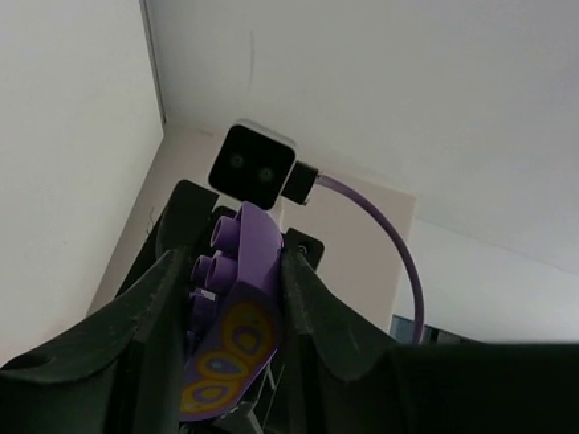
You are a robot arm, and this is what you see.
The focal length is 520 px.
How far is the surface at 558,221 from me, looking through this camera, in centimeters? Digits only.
104.2

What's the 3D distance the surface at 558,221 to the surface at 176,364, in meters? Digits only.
1.082

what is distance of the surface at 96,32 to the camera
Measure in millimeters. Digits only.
566

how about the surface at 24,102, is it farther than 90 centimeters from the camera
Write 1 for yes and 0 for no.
0

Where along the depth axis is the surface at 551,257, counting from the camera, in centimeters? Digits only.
118.9

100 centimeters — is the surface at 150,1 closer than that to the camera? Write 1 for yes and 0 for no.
1

